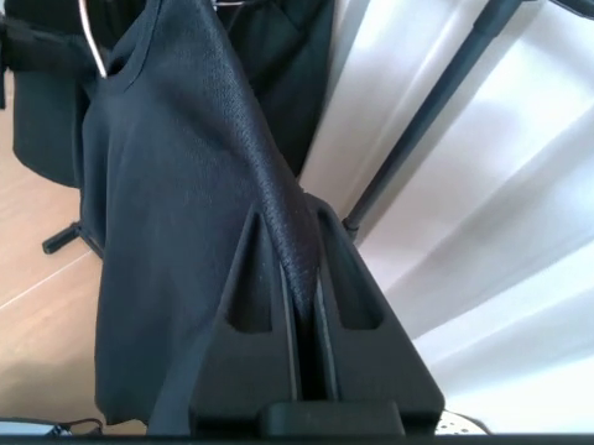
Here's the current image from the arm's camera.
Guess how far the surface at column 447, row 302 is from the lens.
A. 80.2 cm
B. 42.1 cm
A
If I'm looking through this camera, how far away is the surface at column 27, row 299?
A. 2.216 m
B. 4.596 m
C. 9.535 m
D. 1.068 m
D
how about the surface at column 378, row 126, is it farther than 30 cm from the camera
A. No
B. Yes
B
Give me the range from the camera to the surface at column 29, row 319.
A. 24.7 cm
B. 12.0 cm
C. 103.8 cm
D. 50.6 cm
C
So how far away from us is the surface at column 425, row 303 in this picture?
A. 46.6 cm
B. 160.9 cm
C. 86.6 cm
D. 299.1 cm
C
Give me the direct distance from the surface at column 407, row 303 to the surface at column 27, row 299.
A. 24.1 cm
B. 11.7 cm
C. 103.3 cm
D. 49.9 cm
C
